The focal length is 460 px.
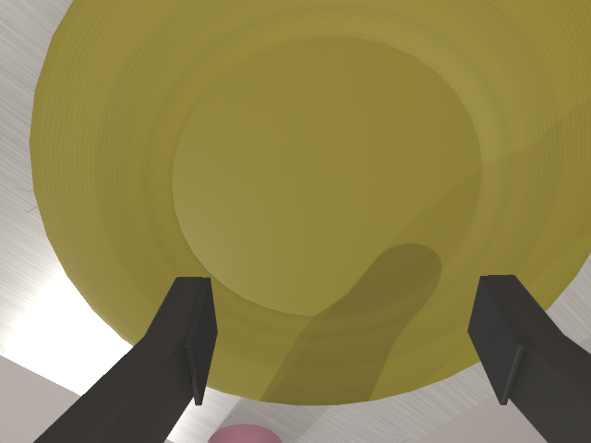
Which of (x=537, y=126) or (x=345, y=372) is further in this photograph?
(x=345, y=372)

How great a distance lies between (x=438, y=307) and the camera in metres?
0.212

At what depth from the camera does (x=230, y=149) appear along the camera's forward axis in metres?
0.175

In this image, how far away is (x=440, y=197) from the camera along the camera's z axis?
18.8cm

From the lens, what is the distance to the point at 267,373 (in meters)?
0.223

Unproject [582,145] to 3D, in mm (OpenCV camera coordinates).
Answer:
(105, -28, 167)

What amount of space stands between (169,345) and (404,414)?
0.694 ft

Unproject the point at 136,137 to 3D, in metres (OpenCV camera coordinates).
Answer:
(-0.058, -0.031, 0.166)

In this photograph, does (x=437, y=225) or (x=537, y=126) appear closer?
(x=537, y=126)

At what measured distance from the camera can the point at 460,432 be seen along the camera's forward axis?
1.616m

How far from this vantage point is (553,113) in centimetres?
16.3

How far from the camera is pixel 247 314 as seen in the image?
0.214 meters

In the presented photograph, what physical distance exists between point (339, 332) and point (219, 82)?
0.128 meters

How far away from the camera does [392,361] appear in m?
0.222

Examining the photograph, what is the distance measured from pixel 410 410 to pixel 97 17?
0.804 feet

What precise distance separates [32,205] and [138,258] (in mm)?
49

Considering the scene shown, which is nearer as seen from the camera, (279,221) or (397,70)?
(397,70)
